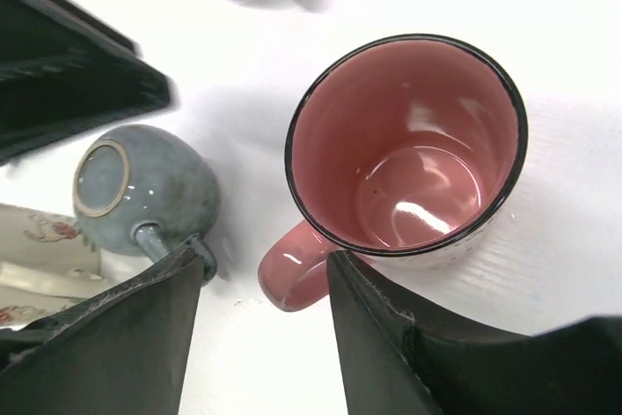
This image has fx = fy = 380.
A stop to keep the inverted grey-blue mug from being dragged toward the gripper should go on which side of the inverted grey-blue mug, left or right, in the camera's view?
Right.
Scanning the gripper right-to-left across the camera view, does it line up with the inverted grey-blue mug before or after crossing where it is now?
After.
